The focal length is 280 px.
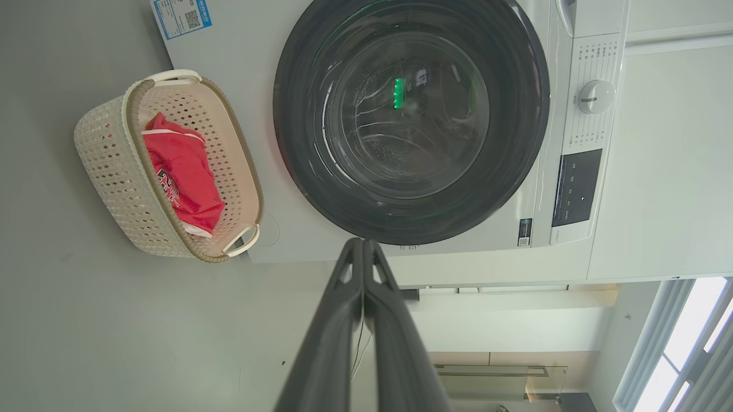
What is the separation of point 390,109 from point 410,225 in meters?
0.22

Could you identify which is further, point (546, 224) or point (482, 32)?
point (546, 224)

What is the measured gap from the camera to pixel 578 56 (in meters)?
0.42

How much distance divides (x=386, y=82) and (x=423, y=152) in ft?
0.46

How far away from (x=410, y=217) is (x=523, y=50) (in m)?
0.32

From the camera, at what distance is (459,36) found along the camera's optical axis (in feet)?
1.33

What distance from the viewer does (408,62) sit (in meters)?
0.45

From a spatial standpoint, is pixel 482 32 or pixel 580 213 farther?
pixel 580 213

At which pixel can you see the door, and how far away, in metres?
(412, 120), 0.505 metres

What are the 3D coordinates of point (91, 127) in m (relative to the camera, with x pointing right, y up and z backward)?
(-0.314, 0.104, -0.301)

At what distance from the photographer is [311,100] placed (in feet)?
1.48

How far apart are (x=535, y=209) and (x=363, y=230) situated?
0.34 meters

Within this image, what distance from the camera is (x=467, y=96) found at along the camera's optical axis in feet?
1.51

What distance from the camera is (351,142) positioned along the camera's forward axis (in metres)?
0.52

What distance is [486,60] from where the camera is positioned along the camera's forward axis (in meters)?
0.42

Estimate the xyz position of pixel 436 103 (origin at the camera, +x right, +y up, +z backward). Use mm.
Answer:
(117, 200, -483)

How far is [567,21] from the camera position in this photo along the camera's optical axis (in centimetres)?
40.3
